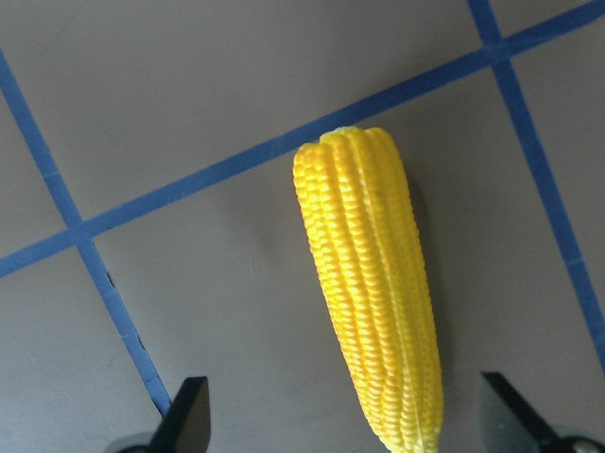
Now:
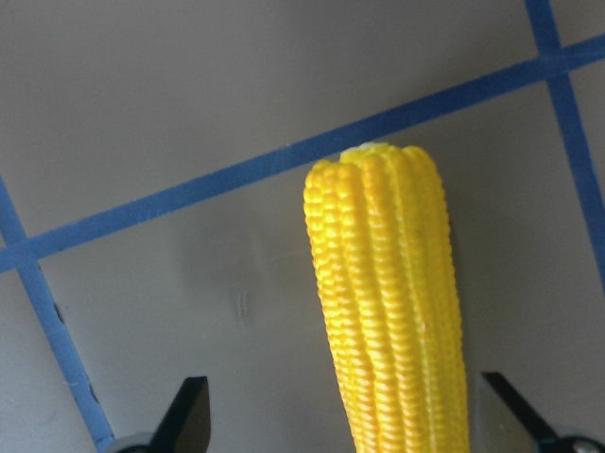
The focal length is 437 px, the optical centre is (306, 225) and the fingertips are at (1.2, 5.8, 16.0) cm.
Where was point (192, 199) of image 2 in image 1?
[209, 182]
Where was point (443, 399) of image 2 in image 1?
[411, 324]
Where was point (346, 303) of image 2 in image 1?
[328, 252]
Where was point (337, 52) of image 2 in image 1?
[317, 56]
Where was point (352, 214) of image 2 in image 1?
[326, 182]
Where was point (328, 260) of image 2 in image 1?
[313, 220]
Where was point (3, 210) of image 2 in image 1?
[63, 200]
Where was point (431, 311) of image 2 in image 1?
[394, 254]
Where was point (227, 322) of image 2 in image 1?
[243, 279]
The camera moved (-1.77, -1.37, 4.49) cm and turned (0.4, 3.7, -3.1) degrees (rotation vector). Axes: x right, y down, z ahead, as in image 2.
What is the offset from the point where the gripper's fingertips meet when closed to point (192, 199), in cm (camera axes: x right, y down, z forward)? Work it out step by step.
Same point in image 1: (209, 182)
Lens distortion: small
With the camera's turn undone = (209, 182) rotated by (-0.4, -3.7, 3.1) degrees = (181, 178)
Parallax in y = 178 - 199 = -21 px
Pixels from centre = 178 - 225 = -47 px
Depth = (focal length * move down - pixels from centre * move ahead) / parallax = (437 * (-1.37) - (-47) * 4.49) / (-21) = (-598.69 - (-211.03)) / (-21) = -387.66 / (-21) = 18.5 cm
Right of the camera = (x - centre x) * depth / focal length = (192 - 306) * 18.5 / 437 = -4.8 cm
Down from the camera = (y - centre y) * depth / focal length = (199 - 225) * 18.5 / 437 = -1.1 cm
Offset = (right, down, depth) - fingertips = (-4.8, -1.1, 18.5) - (1.2, 5.8, 16.0) = (-6.0, -6.9, 2.5) cm
Between the fingers? no
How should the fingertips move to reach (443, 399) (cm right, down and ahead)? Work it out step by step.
Same point in image 1: (411, 324)
Lens distortion: small
With the camera's turn undone = (411, 324) rotated by (-0.4, -3.7, 3.1) degrees = (376, 331)
Parallax in y = 331 - 399 = -68 px
Pixels from centre = 331 - 225 = 106 px
Depth = (focal length * move down - pixels from centre * move ahead) / parallax = (437 * (-1.37) - 106 * 4.49) / (-68) = (-598.69 - 475.94) / (-68) = -1074.63 / (-68) = 15.8 cm
Right of the camera = (x - centre x) * depth / focal length = (443 - 306) * 15.8 / 437 = 5.0 cm
Down from the camera = (y - centre y) * depth / focal length = (399 - 225) * 15.8 / 437 = 6.3 cm
Offset = (right, down, depth) - fingertips = (5.0, 6.3, 15.8) - (1.2, 5.8, 16.0) = (3.8, 0.5, -0.2) cm
Between the fingers? maybe
